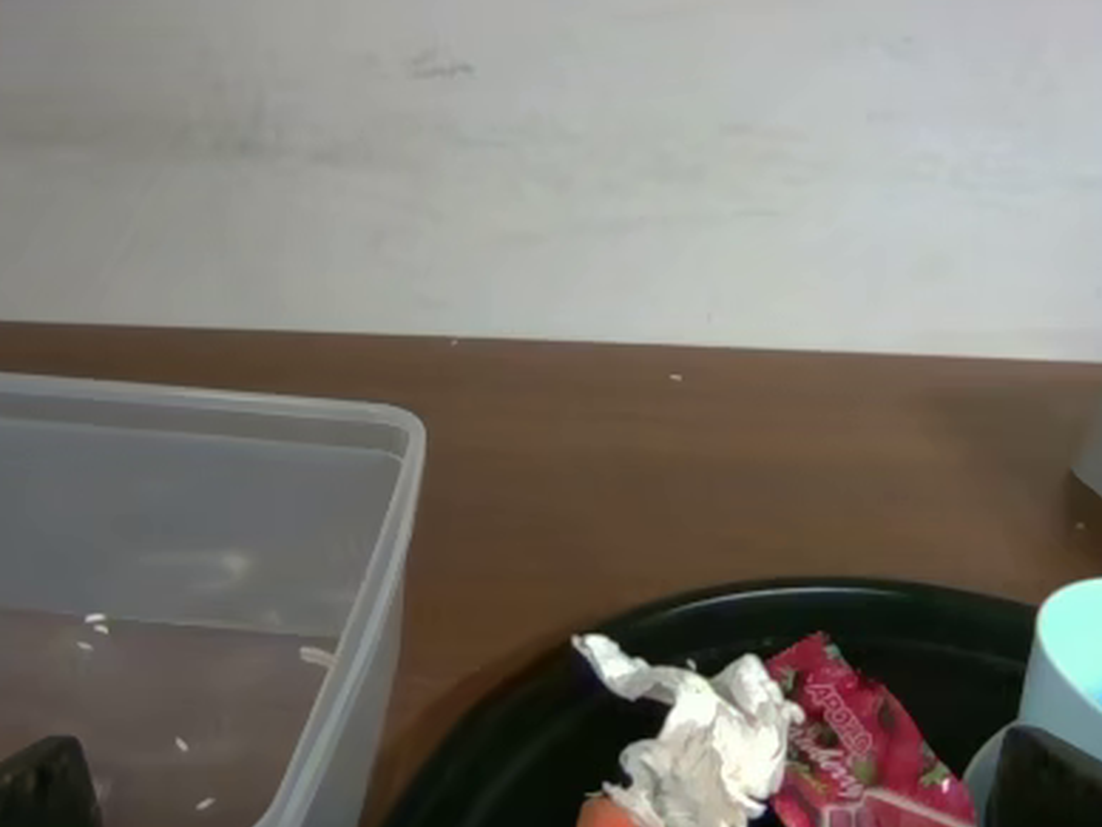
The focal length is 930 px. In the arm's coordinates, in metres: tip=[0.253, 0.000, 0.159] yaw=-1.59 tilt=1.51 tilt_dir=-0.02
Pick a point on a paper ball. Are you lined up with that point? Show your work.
Paper ball: at (697, 768)
Going straight down, the gripper lands: below the image
Offset right in the image ~ 0.055 m
Offset up in the image ~ 0.135 m
Image right, in the arm's axes = (cos(yaw), sin(yaw)) = (cos(-1.59), sin(-1.59)) = (-0.019, -1.000)
Image up, in the arm's axes = (-sin(yaw), cos(yaw)) = (1.000, -0.019)
Move = offset right * image right + offset up * image up = 0.055 * (-0.019, -1.000) + 0.135 * (1.000, -0.019) = (0.134, -0.058) m
Goal = tip + move = (0.253, 0.000) + (0.134, -0.058) = (0.387, -0.058) m
Distance to move = sqrt(0.134**2 + (-0.058)**2) = 0.146 m
Lined up (within 0.02 m)? 0.146 >= 0.02, so no
